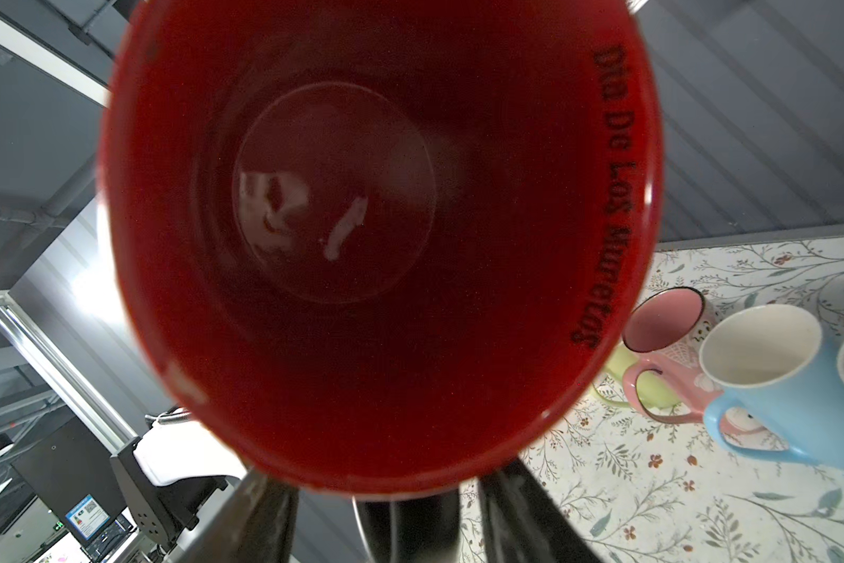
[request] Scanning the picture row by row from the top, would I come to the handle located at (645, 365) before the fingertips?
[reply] yes
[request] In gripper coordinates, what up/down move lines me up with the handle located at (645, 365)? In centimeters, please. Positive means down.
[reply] 18.1
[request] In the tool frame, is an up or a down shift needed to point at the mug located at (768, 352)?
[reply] down
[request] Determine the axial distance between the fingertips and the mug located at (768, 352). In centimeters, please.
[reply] 17.7
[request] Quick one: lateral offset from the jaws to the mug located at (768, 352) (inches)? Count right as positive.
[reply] 13.5
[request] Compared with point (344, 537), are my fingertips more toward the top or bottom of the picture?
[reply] top
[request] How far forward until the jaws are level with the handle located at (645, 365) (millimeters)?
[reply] 206
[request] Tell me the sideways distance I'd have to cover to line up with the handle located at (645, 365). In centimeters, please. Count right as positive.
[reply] 26.5
